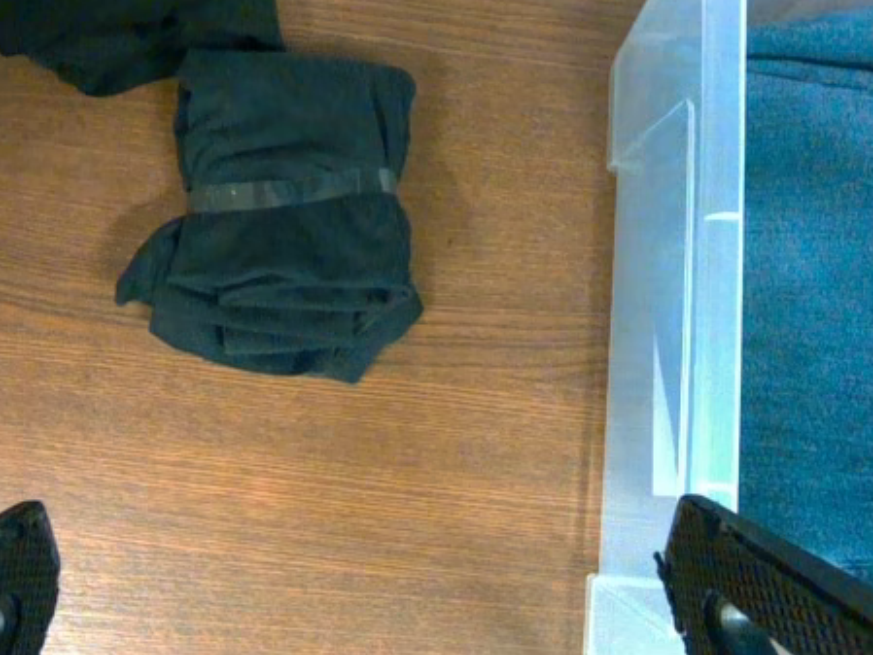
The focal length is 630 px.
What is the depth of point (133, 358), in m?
0.32
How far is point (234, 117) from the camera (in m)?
0.30
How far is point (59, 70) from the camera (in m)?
0.32
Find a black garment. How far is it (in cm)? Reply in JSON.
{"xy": [269, 276], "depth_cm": 28.5}
